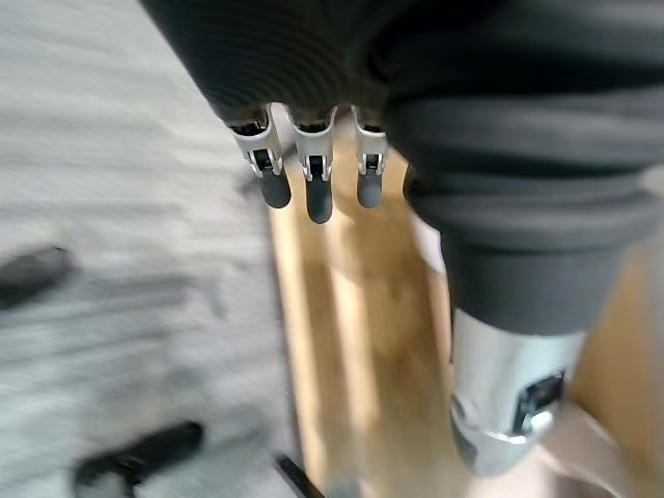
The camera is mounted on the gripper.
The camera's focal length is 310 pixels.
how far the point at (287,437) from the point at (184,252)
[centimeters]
My estimate is 40.3 centimeters.

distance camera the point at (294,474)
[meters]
Looks like 0.543 meters.

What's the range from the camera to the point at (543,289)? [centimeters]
I'd say 5.1 centimeters.

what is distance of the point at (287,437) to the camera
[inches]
It's about 24.2 inches away.

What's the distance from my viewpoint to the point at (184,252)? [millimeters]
That's 521 millimeters.

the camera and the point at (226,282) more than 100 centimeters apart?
No.

